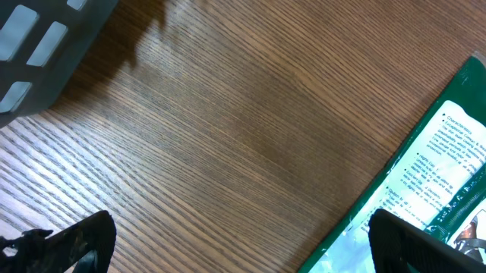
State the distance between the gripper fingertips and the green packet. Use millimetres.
163 mm

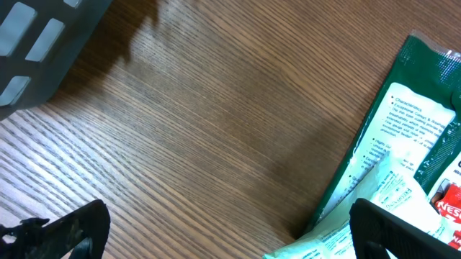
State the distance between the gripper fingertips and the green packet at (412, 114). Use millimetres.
166 mm

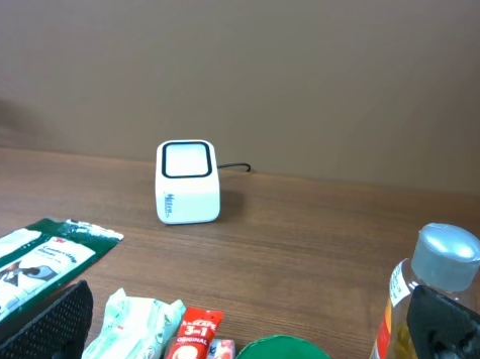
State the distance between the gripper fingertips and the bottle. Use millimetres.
111 mm

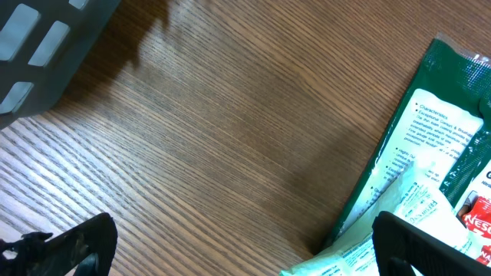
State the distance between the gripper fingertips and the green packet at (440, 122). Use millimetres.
168 mm

